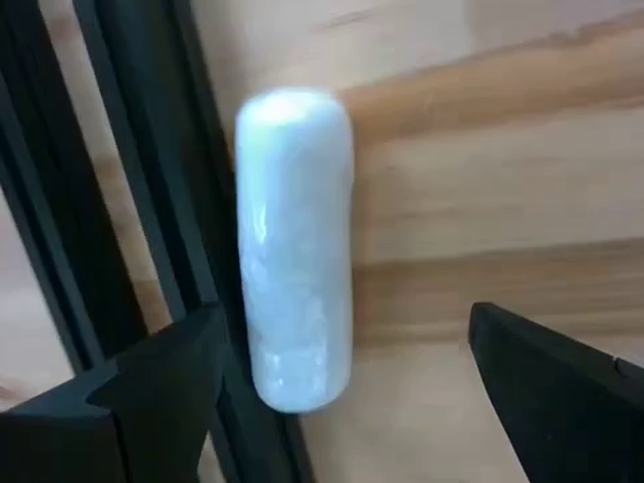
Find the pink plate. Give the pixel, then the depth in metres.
I can't find the pink plate in this picture.
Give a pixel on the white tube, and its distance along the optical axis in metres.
x=295, y=248, 0.111 m
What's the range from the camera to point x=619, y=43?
0.092 m.
